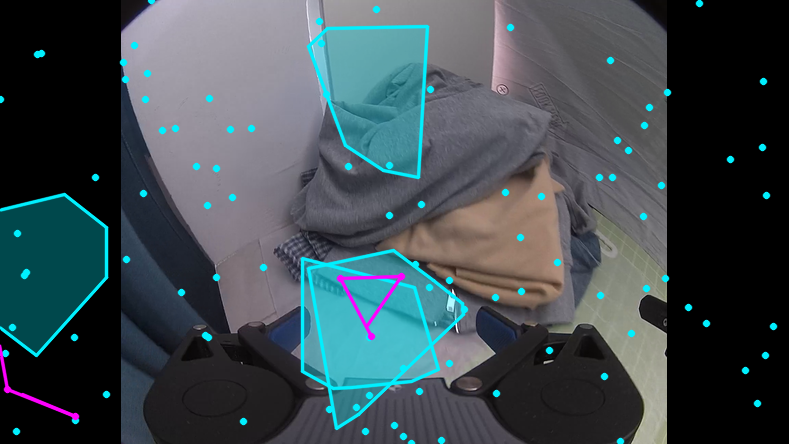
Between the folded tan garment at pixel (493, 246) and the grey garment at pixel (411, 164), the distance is 0.138 meters.
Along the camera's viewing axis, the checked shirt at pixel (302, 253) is 0.344 meters out.
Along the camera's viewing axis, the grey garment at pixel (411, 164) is 0.301 meters out.
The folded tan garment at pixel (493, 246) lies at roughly 0.272 meters from the camera.
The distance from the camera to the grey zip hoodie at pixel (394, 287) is 0.317 meters.
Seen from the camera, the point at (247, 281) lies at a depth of 0.343 meters.
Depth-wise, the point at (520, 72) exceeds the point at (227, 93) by 0.187 meters.
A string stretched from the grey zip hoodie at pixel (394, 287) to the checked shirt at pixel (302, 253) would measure 0.139 meters.
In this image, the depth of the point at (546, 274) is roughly 0.246 meters.
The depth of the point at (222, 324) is 0.287 meters.
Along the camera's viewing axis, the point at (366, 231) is 0.337 meters out.
